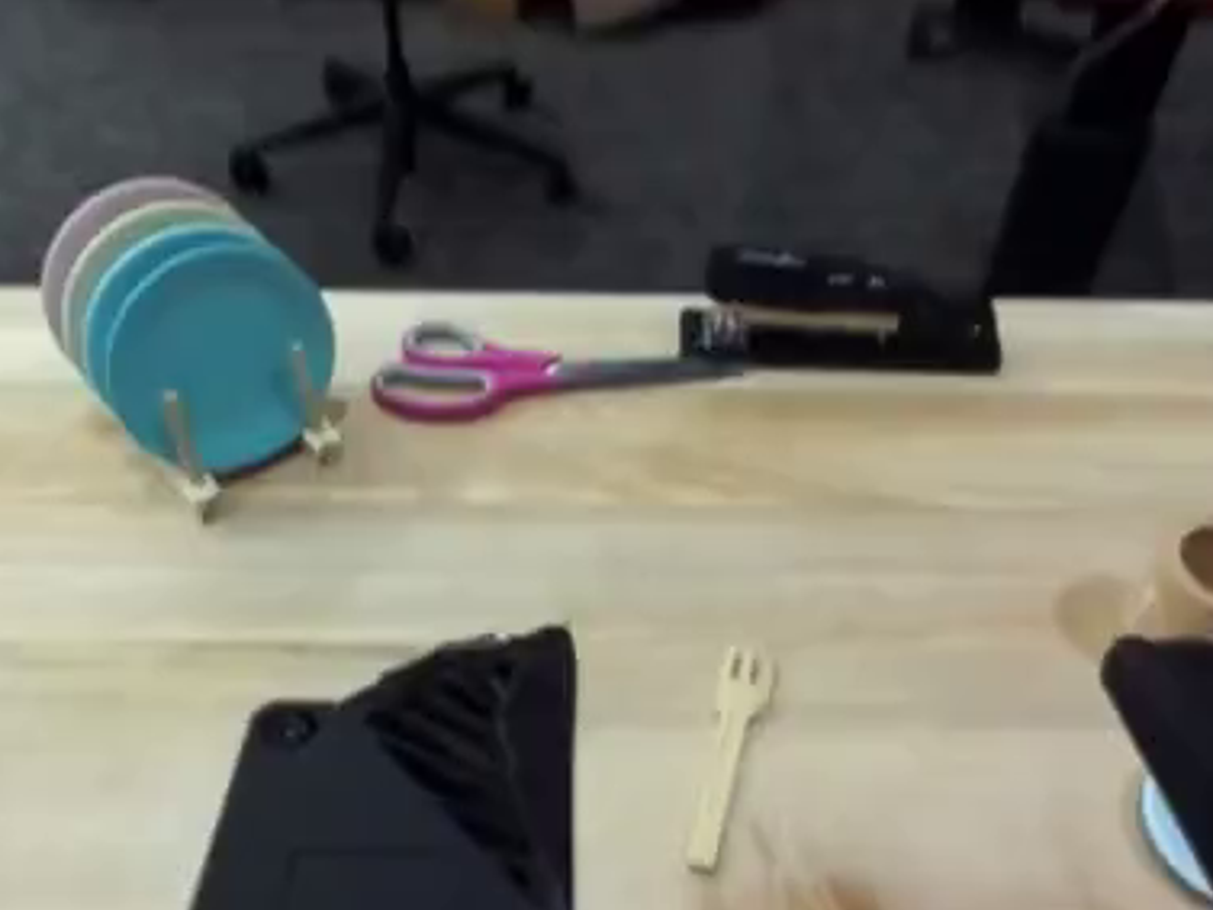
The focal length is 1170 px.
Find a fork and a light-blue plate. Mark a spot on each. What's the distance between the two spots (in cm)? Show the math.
Fork: at (751, 670), depth ≈ 53.4 cm
Light-blue plate: at (226, 307), depth ≈ 55.2 cm
Difference across the image ≈ 29.8 cm
Depth difference = 55.2 − 53.4 = 1.8 cm
Total distance = √(difference across the image² + depth difference²) = √(29.8² + 1.8²) = 29.9 cm
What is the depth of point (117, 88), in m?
2.585
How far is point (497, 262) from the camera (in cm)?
218.6
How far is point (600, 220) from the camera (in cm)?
228.4
